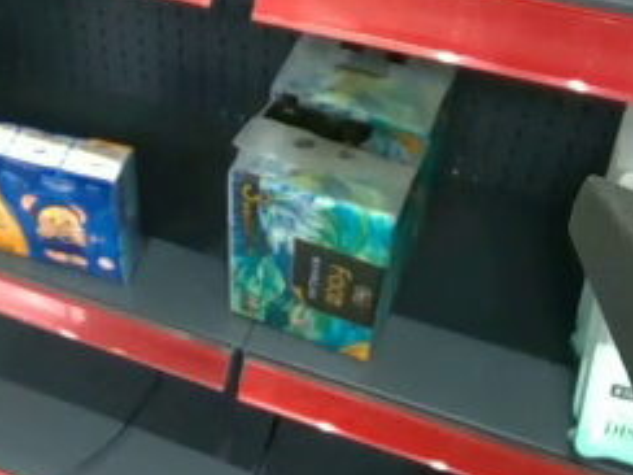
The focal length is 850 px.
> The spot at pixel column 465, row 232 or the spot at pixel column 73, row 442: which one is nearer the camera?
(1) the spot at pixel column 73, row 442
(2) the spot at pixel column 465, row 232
(2) the spot at pixel column 465, row 232
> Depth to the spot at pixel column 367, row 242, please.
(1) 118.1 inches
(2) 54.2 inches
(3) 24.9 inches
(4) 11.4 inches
(3) 24.9 inches
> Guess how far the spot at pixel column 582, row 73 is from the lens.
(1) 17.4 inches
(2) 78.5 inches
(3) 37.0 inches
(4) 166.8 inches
(1) 17.4 inches
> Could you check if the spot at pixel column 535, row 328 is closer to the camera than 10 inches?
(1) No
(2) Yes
(1) No
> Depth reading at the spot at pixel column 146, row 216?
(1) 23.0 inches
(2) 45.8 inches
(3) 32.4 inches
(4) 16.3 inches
(3) 32.4 inches
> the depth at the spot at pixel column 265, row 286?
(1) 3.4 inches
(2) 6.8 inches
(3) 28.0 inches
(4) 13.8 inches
(3) 28.0 inches
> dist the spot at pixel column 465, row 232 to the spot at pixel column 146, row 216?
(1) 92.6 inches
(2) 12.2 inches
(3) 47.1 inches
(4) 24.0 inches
(2) 12.2 inches
